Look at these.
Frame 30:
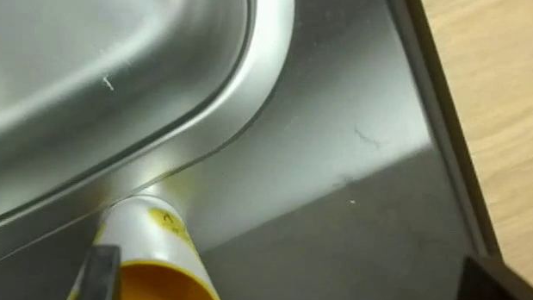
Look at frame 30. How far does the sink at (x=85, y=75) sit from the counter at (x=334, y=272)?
Straight line: 26.9 cm.
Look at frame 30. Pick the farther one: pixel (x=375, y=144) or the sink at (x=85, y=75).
The farther one is the sink at (x=85, y=75).
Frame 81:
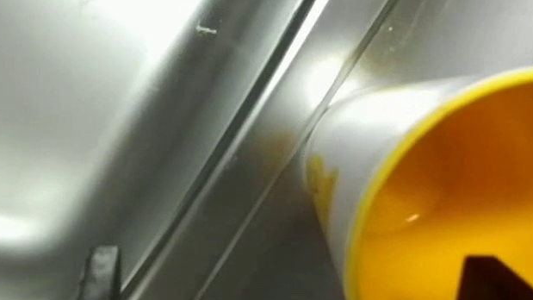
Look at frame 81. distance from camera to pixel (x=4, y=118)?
I'd say 39.3 cm.
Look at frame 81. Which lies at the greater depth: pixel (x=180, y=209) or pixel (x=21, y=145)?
Pixel (x=21, y=145) is farther.
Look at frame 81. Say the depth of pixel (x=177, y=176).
Close to 36.7 cm.
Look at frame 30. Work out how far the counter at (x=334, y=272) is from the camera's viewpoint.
Close to 49.1 cm.
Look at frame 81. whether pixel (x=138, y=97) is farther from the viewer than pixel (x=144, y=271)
yes
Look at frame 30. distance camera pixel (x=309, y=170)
Its depth is about 46.1 cm.
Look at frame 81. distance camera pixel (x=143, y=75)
40.1 cm from the camera.
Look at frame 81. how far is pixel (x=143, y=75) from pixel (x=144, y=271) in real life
Estimated: 14.9 cm.
